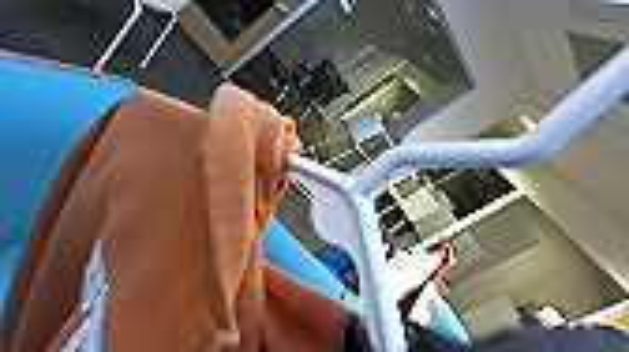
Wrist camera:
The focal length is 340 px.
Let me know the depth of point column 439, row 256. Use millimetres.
approx. 1492mm
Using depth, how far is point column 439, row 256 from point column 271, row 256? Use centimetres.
approx. 100.7cm
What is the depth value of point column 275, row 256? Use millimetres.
approx. 754mm
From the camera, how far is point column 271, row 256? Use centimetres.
approx. 75.3cm
